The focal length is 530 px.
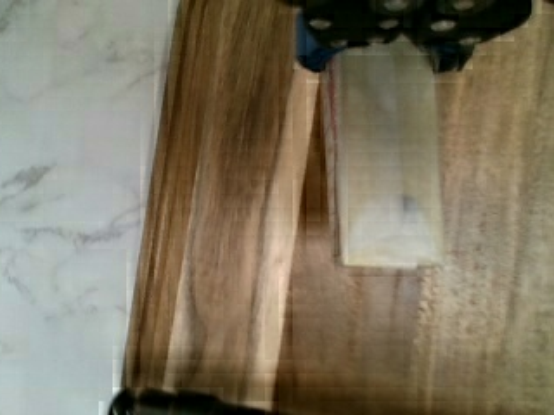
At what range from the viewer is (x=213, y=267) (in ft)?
1.019

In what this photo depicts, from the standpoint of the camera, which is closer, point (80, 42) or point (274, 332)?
point (274, 332)

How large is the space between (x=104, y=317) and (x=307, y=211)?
0.144 m

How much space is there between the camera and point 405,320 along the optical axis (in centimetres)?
29.7

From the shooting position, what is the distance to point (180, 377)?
312 millimetres

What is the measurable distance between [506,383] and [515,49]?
0.590ft

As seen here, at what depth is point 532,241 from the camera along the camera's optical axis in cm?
29.0

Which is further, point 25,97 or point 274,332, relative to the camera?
point 25,97

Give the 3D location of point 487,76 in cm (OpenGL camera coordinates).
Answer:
(11.5, 7.2, -29.5)

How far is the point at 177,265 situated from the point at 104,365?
0.272 ft

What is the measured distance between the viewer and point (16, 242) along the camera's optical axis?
0.343 metres

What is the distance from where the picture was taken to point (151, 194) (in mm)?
321

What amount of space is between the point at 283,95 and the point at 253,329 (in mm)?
136

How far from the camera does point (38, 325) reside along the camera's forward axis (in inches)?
13.33

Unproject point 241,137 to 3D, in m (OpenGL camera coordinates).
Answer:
(-0.021, 0.041, -0.312)

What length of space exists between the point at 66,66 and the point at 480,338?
298mm

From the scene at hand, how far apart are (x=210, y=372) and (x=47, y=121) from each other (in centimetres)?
18.9

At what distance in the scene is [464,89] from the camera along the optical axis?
0.296 metres

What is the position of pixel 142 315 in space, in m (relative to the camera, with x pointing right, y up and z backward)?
(-0.079, -0.064, -0.314)

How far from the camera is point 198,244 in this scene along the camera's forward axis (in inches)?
12.29

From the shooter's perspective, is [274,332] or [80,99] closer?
[274,332]
